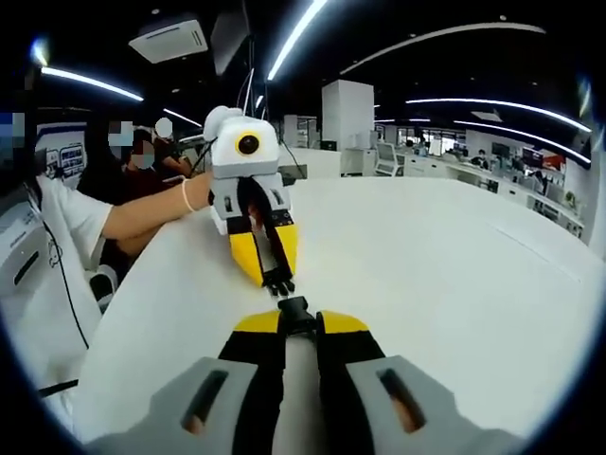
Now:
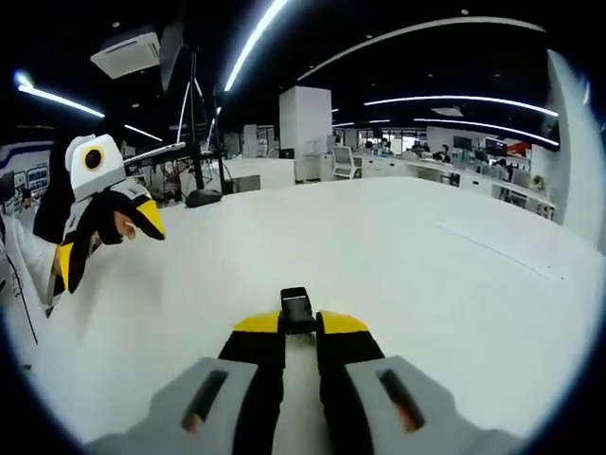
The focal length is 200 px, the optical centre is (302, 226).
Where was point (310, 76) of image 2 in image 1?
[353, 70]
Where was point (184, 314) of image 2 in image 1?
[323, 275]
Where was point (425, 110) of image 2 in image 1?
[465, 112]
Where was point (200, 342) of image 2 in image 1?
[351, 296]
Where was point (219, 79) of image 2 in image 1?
[262, 68]
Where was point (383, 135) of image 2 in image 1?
[423, 134]
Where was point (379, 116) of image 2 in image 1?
[419, 114]
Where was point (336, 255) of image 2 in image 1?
[424, 237]
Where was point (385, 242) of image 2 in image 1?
[454, 231]
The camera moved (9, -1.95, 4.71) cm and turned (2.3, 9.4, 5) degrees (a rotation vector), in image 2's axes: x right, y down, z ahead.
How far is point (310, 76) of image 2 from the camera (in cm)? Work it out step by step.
Same point in image 1: (353, 70)
Lens distortion: too large to triangulate
Depth ≈ 368.5 cm
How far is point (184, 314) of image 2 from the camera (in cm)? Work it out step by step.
Same point in image 1: (323, 275)
Lens distortion: too large to triangulate
Depth ≈ 13.1 cm
